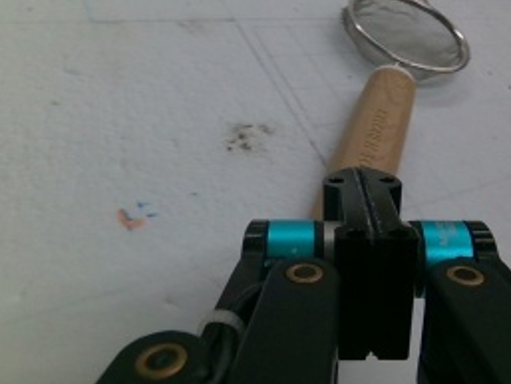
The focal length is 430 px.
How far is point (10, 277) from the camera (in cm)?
11.0
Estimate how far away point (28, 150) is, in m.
0.135
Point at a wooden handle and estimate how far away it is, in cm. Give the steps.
Pixel: (370, 148)
Opposite edges: (353, 116), (404, 138)
Size in the image = √((404 − 353)² + (138 − 116)²) = 56 px
Physical size ≈ 2.2 cm
Distance from the camera = focal length × physical size / size in the image = 430 × 2.2 / 56 = 16.9 cm
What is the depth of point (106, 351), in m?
0.106
